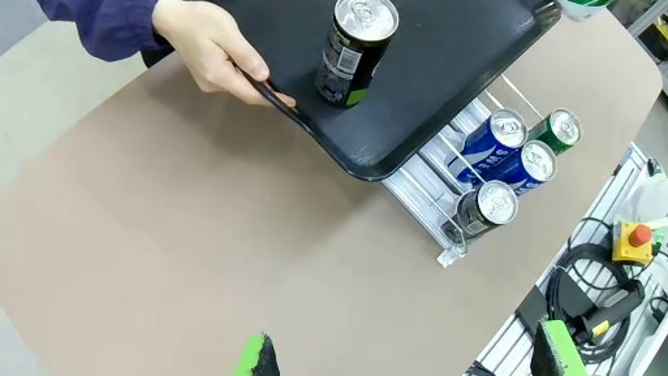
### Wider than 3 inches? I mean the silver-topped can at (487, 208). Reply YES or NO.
NO

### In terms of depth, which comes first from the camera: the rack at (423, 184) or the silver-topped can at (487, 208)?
Pretty sure it's the silver-topped can.

